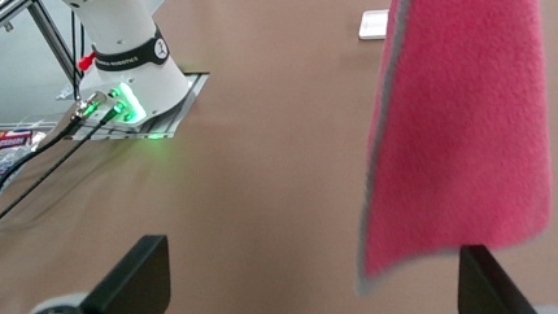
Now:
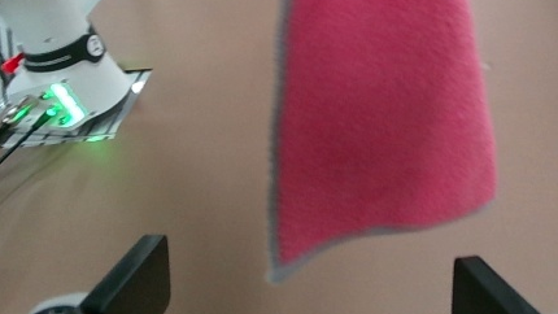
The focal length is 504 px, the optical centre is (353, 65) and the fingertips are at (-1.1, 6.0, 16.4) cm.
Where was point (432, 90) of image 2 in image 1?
[509, 127]
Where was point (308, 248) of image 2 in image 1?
[387, 264]
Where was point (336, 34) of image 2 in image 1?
[434, 77]
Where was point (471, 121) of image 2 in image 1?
[539, 155]
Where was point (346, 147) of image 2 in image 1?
[428, 175]
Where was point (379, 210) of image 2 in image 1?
[450, 234]
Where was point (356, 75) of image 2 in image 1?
[446, 113]
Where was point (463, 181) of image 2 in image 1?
[527, 209]
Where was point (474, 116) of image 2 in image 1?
[541, 151]
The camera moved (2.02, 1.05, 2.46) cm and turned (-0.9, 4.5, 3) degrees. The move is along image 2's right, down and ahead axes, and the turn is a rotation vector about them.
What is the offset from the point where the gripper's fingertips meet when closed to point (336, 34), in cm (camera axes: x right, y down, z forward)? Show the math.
Same point in image 1: (434, 77)
Lens distortion: small
With the camera's turn undone = (434, 77) rotated by (0.9, -4.5, -3) degrees = (394, 66)
Parallax in x = 394 - 336 = 58 px
Pixels from centre = 394 - 353 = 41 px
Depth = (focal length · move right - pixels from centre · move ahead) / parallax = (504 · 2.02 - 41 · 2.46) / 58 = (1018.08 - 100.86) / 58 = 917.22 / 58 = 15.8 cm
Right of the camera = (x - centre x) · depth / focal length = (336 - 353) · 15.8 / 504 = -0.5 cm
Down from the camera = (y - centre y) · depth / focal length = (34 - 65) · 15.8 / 504 = -1.0 cm
Offset = (right, down, depth) - fingertips = (-0.5, -1.0, 15.8) - (-1.1, 6.0, 16.4) = (0.6, -7.0, -0.6) cm
Is that point where the fingertips would close? no
